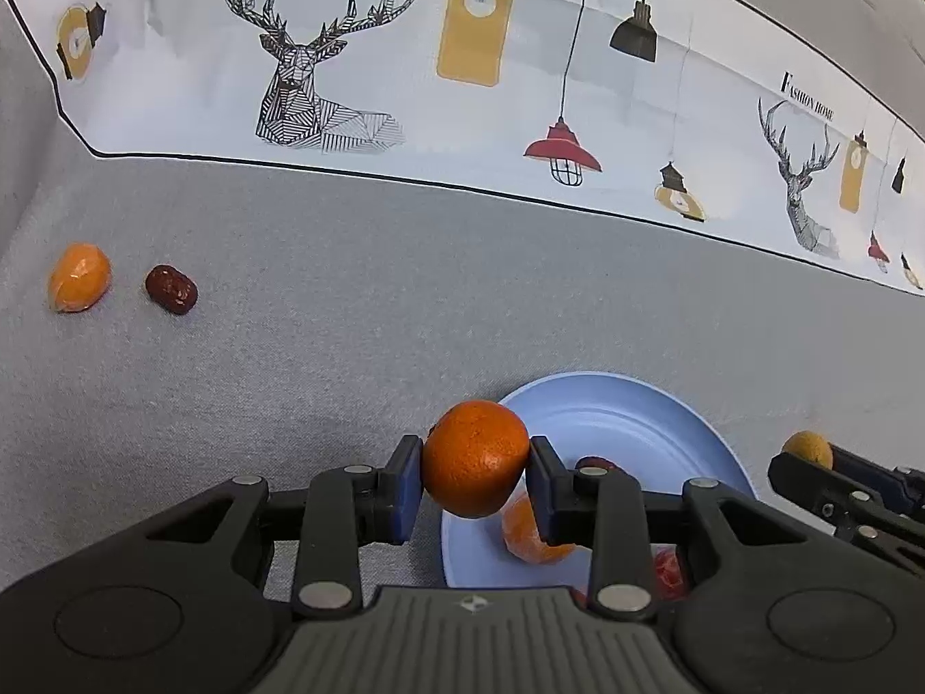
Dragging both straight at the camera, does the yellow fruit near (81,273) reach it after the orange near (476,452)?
yes
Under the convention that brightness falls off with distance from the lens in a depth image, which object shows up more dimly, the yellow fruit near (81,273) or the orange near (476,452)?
the yellow fruit
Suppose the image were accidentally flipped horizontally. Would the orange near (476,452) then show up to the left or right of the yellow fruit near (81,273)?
left
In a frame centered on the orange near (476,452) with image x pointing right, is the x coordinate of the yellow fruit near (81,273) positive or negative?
negative
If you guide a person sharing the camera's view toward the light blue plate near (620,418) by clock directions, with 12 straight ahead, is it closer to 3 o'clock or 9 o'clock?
3 o'clock
